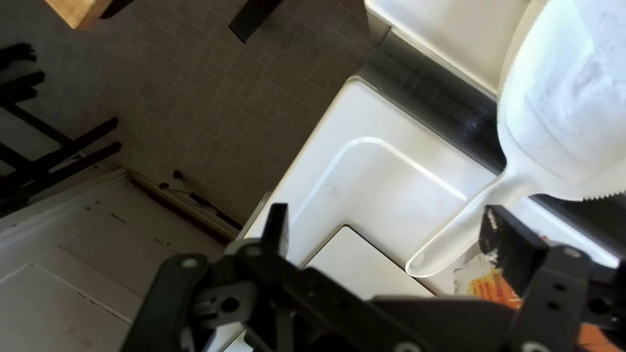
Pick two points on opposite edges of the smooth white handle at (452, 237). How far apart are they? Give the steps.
Actual size ≈ 13.4 cm
Edge pixels: (409, 274), (524, 177)
Apparent size = √((524 − 409)² + (274 − 177)²) = 150 px
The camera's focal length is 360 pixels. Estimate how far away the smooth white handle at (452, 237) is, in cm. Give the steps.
Distance = focal length × actual size ÷ apparent size = 360 × 13.4 ÷ 150 = 32.2 cm
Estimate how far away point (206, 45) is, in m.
1.314
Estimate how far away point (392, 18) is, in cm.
34.9
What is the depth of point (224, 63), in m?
1.323
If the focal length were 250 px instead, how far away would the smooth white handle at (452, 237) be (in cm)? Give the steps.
Distance = focal length × actual size ÷ apparent size = 250 × 13.4 ÷ 150 = 22.3 cm
